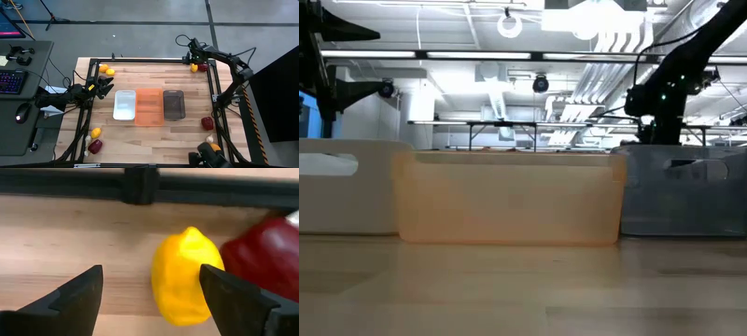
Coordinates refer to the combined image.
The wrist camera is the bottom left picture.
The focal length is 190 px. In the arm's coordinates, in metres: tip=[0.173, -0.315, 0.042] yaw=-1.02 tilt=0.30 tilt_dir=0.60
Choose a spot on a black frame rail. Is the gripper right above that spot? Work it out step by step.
Black frame rail: pixel (36, 186)
Spot straight below the gripper: (154, 267)
Error right in the image ~ -0.087 m
Error up in the image ~ 0.058 m
Image right, in the arm's axes = (cos(yaw), sin(yaw)) = (cos(-1.02), sin(-1.02)) = (0.523, -0.852)
Image up, in the arm's axes = (-sin(yaw), cos(yaw)) = (0.852, 0.523)
Move = error right * image right + error up * image up = -0.087 * (0.523, -0.852) + 0.058 * (0.852, 0.523) = (0.004, 0.104) m
Target = tip + move = (0.173, -0.315) + (0.004, 0.104) = (0.177, -0.211) m
Distance to move = sqrt(0.004**2 + 0.104**2) = 0.104 m
Lined up (within 0.02 m)? 0.104 >= 0.02, so no
